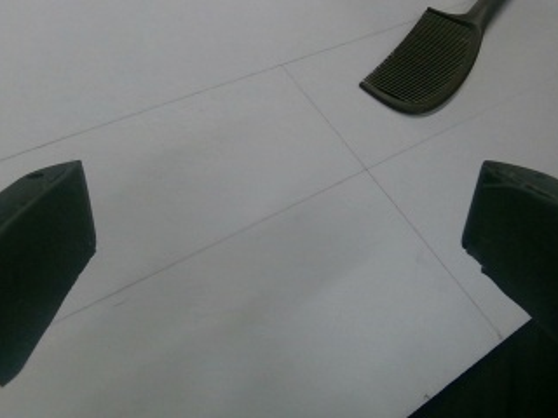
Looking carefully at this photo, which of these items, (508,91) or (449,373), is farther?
(508,91)

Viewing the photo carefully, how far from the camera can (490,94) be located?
268mm

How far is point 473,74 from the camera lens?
0.28m

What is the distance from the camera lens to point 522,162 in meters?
0.24

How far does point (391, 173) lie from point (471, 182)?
49 mm

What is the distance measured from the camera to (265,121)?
0.744 ft

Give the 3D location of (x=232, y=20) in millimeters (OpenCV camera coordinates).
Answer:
(-33, -134, 265)

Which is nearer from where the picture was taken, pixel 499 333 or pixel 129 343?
pixel 129 343

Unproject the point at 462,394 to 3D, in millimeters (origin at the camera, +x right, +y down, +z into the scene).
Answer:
(80, 81, 170)

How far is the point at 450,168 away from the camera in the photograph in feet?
0.76

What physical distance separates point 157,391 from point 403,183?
16.5 centimetres

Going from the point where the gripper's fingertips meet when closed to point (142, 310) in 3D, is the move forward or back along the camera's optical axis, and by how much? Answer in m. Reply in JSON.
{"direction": "forward", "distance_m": 0.056}

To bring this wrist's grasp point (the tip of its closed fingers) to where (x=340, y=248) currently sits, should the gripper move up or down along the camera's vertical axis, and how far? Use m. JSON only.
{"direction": "down", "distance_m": 0.025}

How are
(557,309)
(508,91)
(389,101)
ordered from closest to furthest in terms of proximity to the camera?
(557,309), (389,101), (508,91)

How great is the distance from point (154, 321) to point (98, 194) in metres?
0.07

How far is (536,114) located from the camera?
0.872 feet

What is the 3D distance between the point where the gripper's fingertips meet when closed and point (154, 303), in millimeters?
93

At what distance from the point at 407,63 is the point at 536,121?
9.4 centimetres

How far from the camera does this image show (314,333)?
173 mm

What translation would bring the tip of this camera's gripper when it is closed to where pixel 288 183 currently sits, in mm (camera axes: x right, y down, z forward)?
(7, -9, 101)

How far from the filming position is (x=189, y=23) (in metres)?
0.26

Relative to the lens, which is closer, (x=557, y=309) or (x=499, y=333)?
(x=557, y=309)

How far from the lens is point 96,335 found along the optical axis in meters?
0.16

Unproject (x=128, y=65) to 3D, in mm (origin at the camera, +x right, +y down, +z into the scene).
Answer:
(-95, -90, 231)

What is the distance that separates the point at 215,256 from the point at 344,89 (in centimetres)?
14.2

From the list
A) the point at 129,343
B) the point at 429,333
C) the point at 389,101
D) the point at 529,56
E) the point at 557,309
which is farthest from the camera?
the point at 529,56

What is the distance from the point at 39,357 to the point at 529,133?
30.3 cm
